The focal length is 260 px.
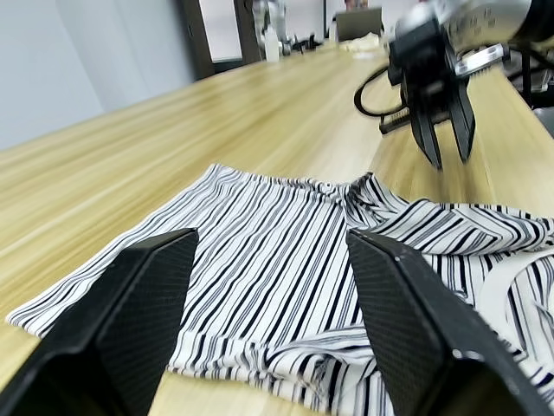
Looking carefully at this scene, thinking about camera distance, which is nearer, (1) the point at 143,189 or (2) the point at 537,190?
(2) the point at 537,190

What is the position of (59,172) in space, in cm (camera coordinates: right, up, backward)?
(-39.3, 9.1, -46.5)

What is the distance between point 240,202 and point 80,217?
0.206 metres

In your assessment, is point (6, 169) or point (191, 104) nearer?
point (6, 169)

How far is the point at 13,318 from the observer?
21.5 cm

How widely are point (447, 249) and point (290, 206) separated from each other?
0.156 m

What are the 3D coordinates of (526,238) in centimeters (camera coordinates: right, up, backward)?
(19.8, -1.3, -21.0)

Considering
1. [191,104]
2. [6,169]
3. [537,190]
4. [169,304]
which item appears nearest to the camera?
[169,304]

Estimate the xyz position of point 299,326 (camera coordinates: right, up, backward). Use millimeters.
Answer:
(14, -75, -190)

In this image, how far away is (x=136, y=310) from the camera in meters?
0.060

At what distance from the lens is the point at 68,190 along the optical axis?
1.316 feet

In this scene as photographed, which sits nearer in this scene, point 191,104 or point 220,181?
point 220,181

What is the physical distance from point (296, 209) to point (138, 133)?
19.51 inches

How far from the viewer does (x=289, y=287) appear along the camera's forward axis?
0.709 ft

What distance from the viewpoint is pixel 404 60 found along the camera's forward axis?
9.07 inches

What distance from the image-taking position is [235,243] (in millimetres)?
259

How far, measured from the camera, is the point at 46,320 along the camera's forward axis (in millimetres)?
211

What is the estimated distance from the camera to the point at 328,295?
207 millimetres

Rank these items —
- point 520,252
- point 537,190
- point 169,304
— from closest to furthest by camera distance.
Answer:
point 169,304
point 520,252
point 537,190

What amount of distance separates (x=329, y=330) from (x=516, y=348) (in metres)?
0.113

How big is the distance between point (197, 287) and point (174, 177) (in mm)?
233

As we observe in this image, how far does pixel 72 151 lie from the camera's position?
1.802 ft

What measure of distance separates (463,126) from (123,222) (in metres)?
0.371
